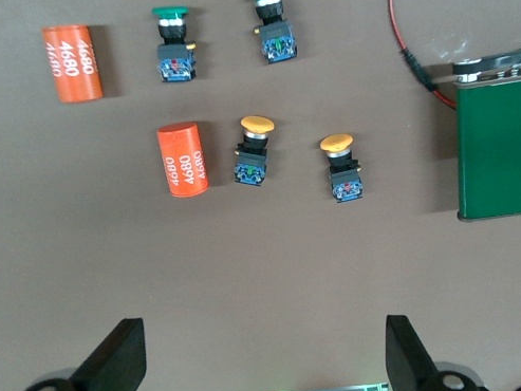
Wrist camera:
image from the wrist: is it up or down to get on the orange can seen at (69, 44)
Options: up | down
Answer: up
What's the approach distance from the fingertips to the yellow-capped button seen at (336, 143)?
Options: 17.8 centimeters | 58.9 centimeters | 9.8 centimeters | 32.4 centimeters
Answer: 32.4 centimeters
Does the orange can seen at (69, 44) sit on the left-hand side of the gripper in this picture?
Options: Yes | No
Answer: Yes
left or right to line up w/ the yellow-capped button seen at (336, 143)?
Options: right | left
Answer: right
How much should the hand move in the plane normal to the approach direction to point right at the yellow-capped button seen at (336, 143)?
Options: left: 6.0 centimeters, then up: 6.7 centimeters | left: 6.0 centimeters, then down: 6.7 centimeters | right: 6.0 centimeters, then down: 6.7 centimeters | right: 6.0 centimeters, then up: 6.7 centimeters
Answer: right: 6.0 centimeters, then up: 6.7 centimeters
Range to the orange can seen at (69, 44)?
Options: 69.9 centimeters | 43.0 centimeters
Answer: 43.0 centimeters
